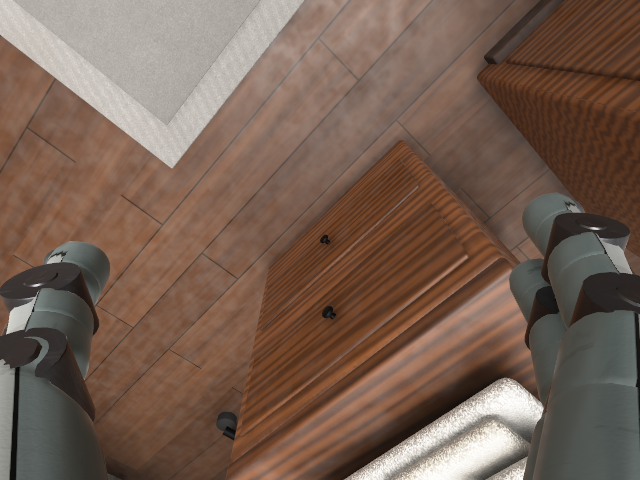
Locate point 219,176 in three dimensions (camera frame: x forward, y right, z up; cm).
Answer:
(102.7, -26.2, 16.6)

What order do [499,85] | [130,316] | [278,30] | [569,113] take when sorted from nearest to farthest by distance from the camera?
[569,113], [499,85], [278,30], [130,316]

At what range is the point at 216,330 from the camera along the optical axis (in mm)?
1260

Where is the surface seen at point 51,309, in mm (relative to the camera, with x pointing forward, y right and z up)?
(91, -62, -16)

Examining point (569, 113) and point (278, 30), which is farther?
point (278, 30)

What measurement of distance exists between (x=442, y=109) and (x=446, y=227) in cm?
51.1

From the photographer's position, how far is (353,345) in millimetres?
553

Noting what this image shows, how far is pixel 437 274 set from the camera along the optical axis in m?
0.507

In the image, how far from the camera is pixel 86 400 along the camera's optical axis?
8.3 cm

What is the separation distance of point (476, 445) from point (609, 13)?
67.9 cm

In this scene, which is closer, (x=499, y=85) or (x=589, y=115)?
(x=589, y=115)

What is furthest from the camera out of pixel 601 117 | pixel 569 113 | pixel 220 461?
pixel 220 461

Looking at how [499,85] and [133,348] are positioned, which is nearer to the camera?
[499,85]

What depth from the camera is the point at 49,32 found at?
865 millimetres

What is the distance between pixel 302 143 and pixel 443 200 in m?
0.472

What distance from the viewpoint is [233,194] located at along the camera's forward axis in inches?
41.36

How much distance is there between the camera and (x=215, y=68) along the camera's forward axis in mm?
902

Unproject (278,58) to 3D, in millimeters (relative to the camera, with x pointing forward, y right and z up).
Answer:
(902, -95, 416)

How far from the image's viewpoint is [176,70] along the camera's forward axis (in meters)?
0.899

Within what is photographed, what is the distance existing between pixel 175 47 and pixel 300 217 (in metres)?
0.499

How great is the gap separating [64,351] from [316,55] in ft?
3.070

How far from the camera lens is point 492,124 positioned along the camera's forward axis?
975 mm

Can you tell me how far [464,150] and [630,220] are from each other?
382 millimetres
